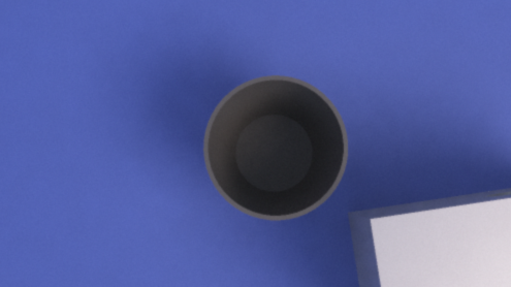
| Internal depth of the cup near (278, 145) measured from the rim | 5.9cm |
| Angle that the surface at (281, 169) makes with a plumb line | 90 deg |
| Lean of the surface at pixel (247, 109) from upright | 11 deg |
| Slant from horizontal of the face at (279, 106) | 78 deg |
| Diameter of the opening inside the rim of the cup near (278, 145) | 5.2cm |
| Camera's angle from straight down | 3 deg |
